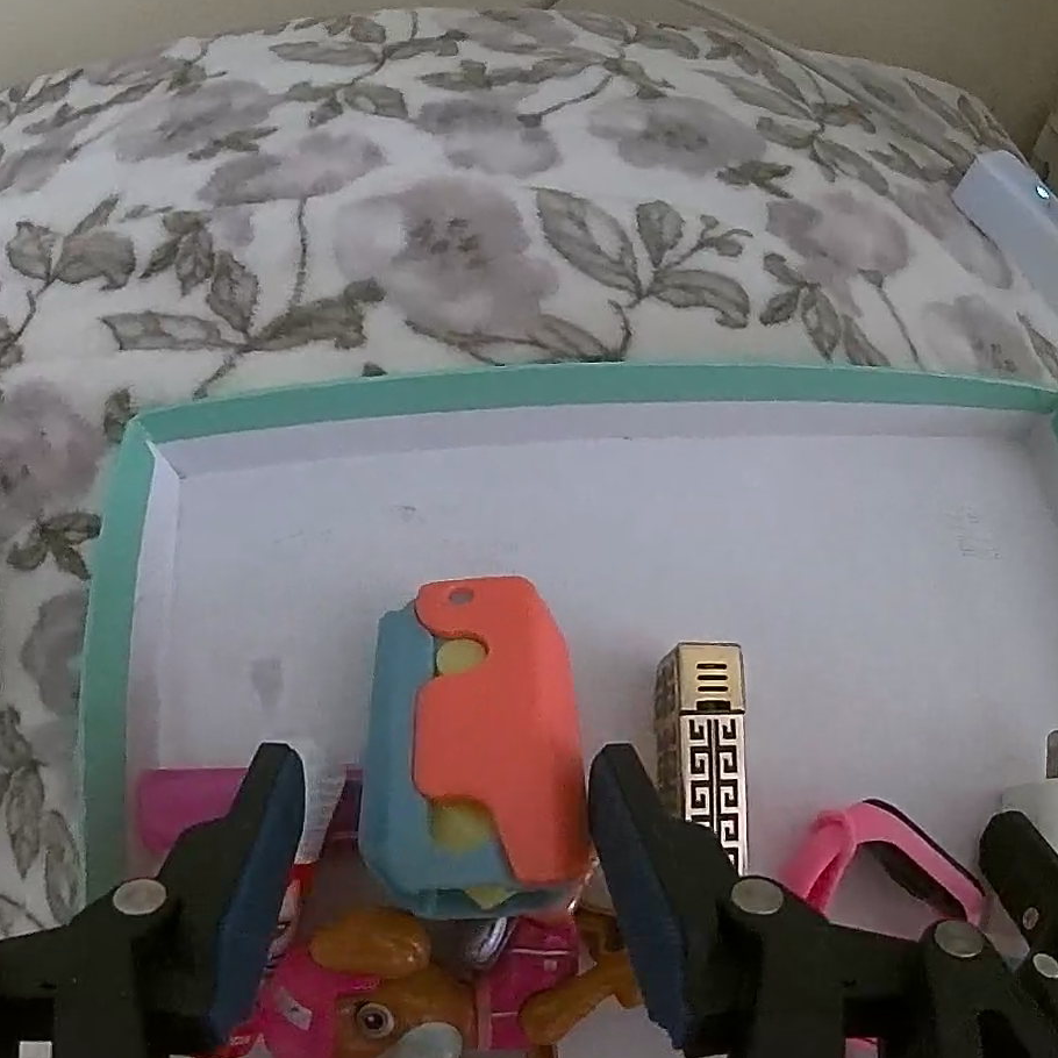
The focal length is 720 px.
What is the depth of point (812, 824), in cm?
15.2
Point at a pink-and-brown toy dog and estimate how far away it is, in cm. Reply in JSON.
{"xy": [397, 1013], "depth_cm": 11.4}
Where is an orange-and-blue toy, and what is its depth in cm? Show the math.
Location: (485, 745)
Edges: (365, 755), (580, 742)
Apparent size = sqrt((580 - 365)^2 + (755 - 742)^2) = 215 px
True size: about 4.1 cm
Depth = focal length * true size / apparent size = 720 * 4.1 / 215 = 13.7 cm
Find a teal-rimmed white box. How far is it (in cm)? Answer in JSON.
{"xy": [120, 524], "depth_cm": 16.1}
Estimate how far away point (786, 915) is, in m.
0.071
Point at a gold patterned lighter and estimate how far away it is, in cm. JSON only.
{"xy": [705, 745], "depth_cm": 14.1}
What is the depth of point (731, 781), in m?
0.138
